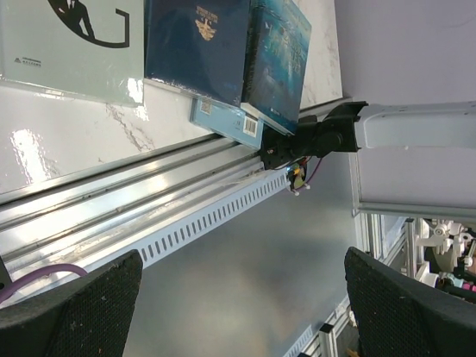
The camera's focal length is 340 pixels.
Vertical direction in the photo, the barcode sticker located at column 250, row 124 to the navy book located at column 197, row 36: up.
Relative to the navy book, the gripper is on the right.
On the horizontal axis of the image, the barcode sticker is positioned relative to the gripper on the right.
